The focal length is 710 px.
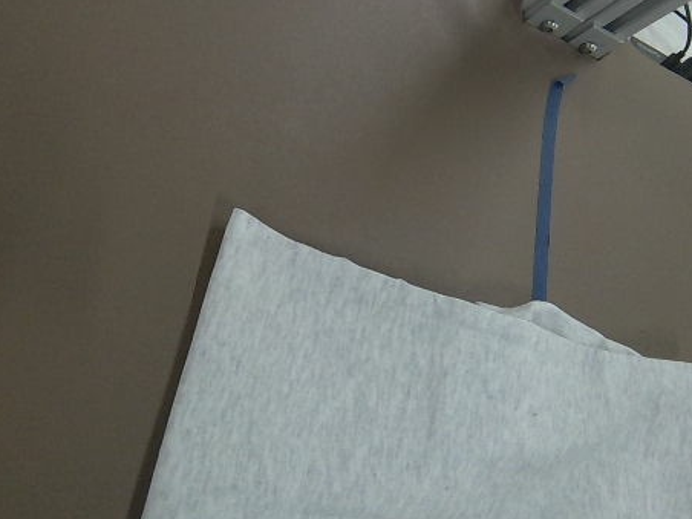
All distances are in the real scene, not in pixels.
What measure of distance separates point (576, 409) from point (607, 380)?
3.0cm

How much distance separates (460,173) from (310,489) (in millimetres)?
183

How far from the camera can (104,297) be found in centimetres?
28.0

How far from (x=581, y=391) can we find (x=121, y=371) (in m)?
0.243

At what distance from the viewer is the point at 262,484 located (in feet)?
0.958

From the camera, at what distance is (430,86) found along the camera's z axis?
0.391 m

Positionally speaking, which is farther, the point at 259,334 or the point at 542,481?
the point at 542,481

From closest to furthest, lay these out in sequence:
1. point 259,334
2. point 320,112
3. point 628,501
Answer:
point 259,334 → point 320,112 → point 628,501

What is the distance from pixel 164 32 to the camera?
0.320 metres

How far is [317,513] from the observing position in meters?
0.301

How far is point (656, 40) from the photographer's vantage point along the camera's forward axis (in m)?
0.657

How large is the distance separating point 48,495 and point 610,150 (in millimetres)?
368

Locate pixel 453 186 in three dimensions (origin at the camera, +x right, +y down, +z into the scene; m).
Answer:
(0.057, -0.039, 0.382)

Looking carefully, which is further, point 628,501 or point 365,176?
point 628,501

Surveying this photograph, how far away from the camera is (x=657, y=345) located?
1.407 ft

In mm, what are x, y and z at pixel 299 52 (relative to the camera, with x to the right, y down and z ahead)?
(-23, -104, 354)

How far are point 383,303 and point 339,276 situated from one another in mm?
26

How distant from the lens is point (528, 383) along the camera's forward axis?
1.226ft

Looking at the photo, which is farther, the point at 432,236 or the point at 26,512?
the point at 432,236

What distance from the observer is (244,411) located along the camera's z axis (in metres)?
0.295

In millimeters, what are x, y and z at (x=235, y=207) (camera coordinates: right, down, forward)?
(-50, -23, 317)

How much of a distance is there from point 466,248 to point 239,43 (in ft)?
0.507

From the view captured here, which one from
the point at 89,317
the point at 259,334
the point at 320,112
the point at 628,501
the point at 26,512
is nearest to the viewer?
the point at 26,512
